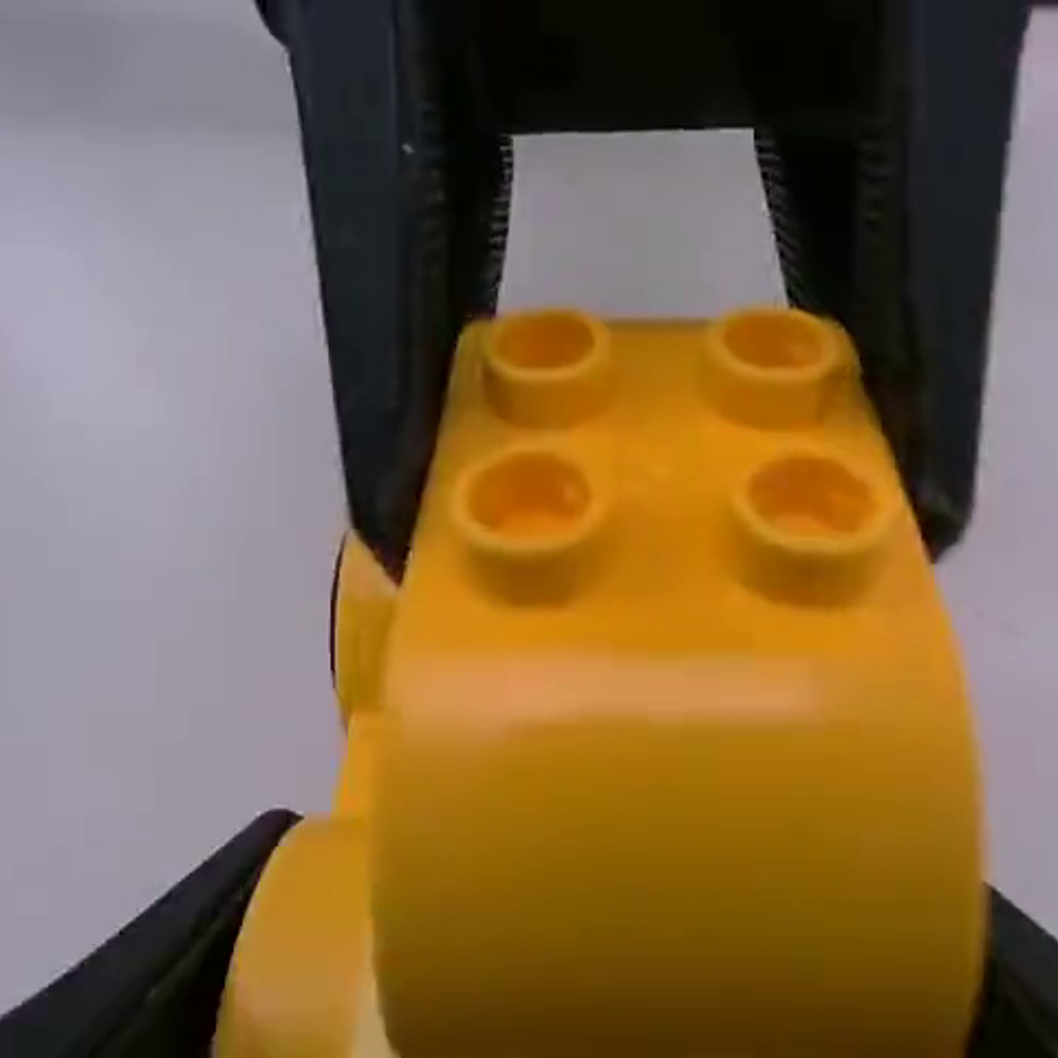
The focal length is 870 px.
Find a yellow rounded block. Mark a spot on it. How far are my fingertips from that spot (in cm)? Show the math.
Where the fingertips would meet: pixel (586, 856), depth ≈ 9.5 cm
Yellow rounded block: pixel (677, 810), depth ≈ 4.9 cm
Ahead = object depth - fingertip depth = 4.9 - 9.5 = -4.6 cm
Right of the fingertips ≈ 0.5 cm
Down from the fingertips ≈ -1.9 cm
Distance = sqrt(ahead^2 + right^2 + down^2) = sqrt((-4.6)^2 + 0.5^2 + (-1.9)^2) = 5.0 cm
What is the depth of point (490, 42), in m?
0.108
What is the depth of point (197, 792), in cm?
11.1
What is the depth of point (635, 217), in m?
0.216
